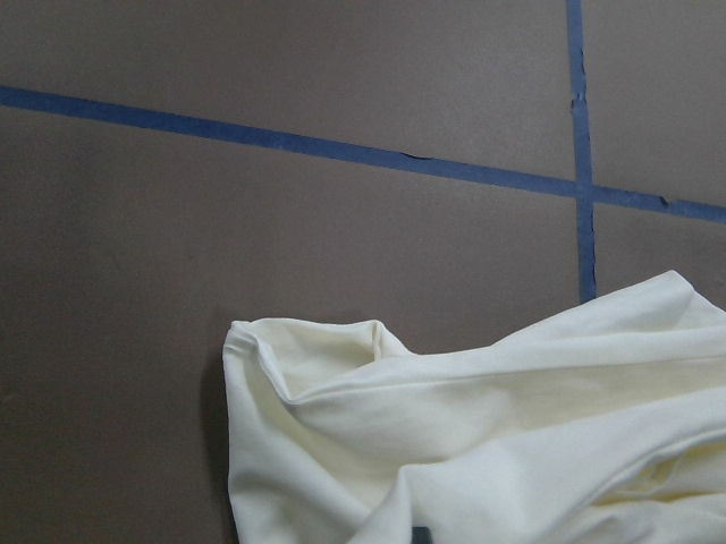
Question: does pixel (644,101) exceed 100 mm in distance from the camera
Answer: yes

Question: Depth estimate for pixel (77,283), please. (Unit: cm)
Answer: Maybe 23.0 cm.

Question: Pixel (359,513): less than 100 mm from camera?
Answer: no

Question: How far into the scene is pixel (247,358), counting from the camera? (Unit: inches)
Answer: Pixel (247,358) sits about 8.7 in away.

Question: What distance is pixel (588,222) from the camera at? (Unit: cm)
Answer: The depth is 28.3 cm.

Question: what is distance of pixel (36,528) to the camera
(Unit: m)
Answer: It's about 0.202 m away.

